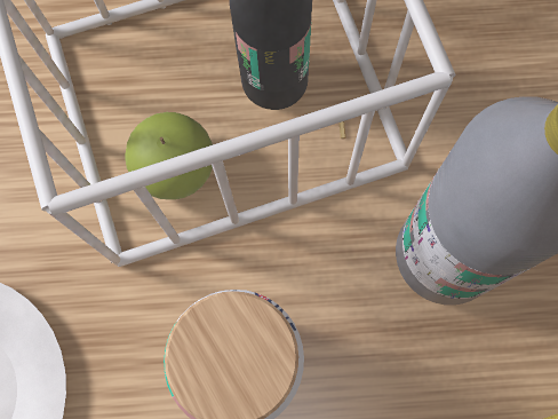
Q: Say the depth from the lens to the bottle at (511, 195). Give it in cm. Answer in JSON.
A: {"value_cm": 37.2}
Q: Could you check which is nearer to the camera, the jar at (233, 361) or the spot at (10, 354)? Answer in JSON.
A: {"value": "jar at (233, 361)"}
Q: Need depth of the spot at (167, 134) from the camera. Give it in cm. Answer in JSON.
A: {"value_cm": 58.7}
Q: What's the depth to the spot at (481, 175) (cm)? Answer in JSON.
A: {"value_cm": 38.4}
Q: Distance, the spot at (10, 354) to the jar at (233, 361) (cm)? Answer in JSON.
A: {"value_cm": 24.0}
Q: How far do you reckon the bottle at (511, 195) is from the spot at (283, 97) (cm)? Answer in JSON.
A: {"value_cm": 30.2}
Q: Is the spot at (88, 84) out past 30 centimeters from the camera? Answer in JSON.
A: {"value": true}
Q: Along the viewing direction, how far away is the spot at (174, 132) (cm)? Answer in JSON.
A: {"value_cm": 58.9}
